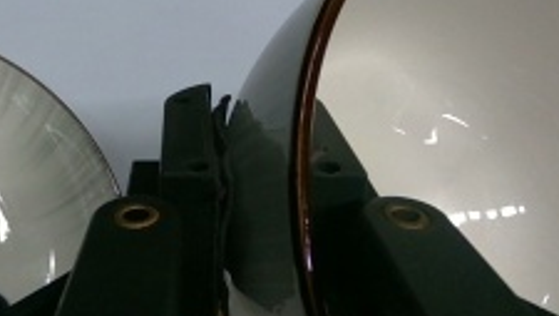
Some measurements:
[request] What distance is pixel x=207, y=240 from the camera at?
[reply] Depth: 3.1 inches.
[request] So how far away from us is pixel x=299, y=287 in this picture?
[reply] That's 2.7 inches.
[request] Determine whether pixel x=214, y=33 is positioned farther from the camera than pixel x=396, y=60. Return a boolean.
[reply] true
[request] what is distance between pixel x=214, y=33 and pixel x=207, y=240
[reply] About 8.3 inches apart.
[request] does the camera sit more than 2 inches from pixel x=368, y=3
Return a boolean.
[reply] true
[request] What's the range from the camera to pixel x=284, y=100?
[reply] It's about 3.2 inches away.
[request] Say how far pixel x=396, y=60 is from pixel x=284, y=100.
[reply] About 2.6 inches, straight-line.
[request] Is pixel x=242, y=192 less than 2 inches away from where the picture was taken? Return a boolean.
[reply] false
